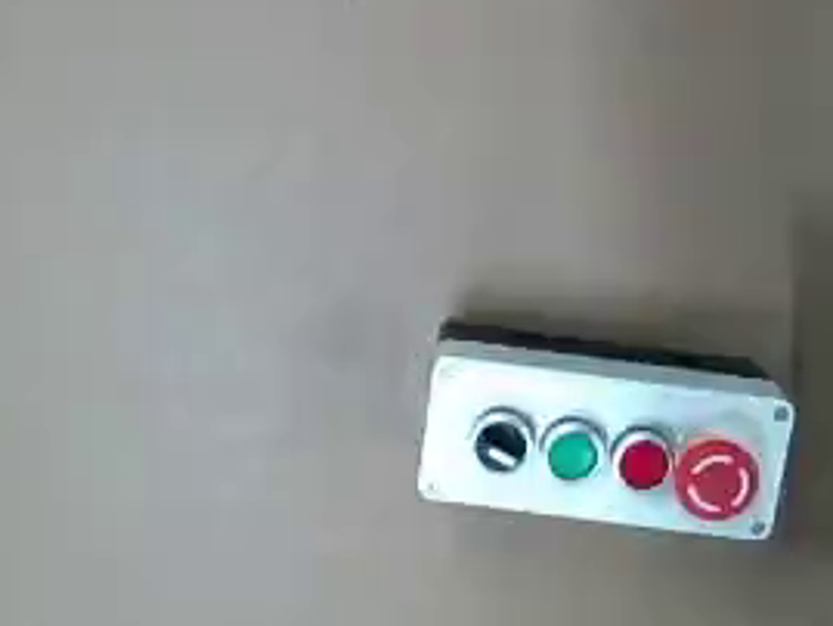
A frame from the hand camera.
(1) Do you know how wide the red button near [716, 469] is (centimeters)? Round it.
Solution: 4
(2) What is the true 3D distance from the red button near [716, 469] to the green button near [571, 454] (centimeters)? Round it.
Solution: 7
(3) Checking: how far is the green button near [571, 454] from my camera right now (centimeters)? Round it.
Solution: 55
